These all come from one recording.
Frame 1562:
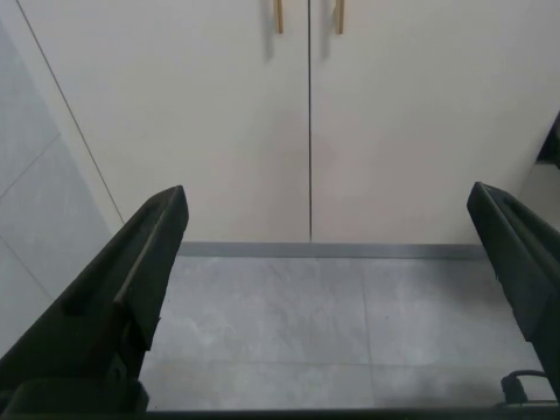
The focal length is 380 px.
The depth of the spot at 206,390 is 787 mm.
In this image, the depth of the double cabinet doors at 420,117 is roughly 651 mm.
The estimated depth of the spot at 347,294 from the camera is 925 mm.
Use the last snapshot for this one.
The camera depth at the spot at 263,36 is 575 mm.
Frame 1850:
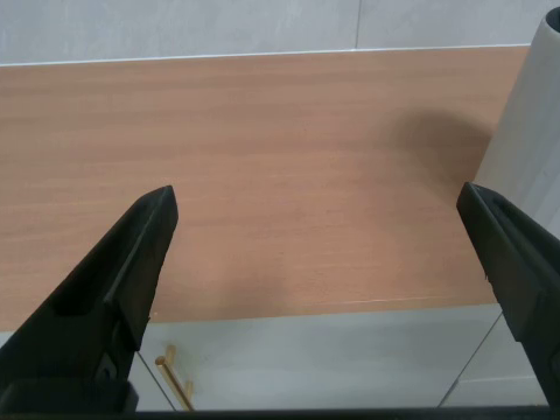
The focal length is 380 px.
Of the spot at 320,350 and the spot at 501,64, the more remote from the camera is the spot at 501,64.
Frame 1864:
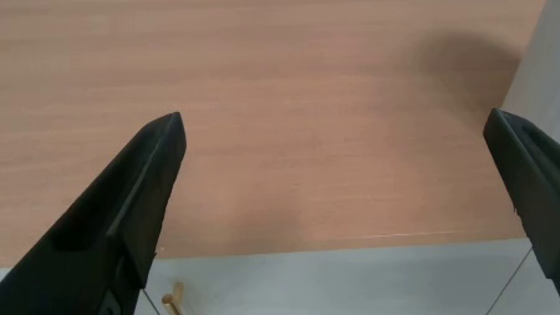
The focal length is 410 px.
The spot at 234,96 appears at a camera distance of 460 mm.
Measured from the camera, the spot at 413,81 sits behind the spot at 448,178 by 100 mm.
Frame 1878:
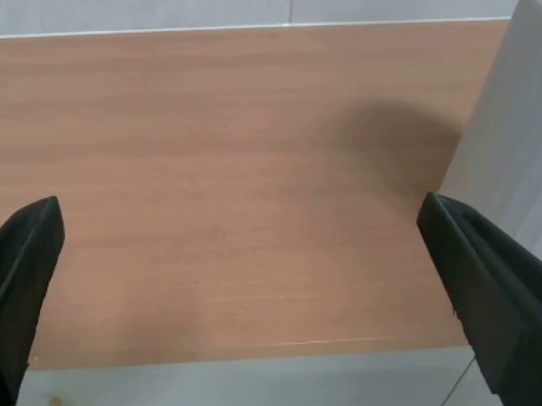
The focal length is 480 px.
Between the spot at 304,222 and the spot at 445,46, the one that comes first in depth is the spot at 304,222.
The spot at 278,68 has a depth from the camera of 637 mm.
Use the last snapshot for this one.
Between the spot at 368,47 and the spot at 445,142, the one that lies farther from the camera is the spot at 368,47.
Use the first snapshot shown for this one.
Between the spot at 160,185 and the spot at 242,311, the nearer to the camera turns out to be the spot at 160,185.
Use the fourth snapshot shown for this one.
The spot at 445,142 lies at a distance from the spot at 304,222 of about 208 mm.
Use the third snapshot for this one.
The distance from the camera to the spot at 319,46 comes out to 525 mm.
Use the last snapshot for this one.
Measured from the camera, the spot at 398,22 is 801 mm away.
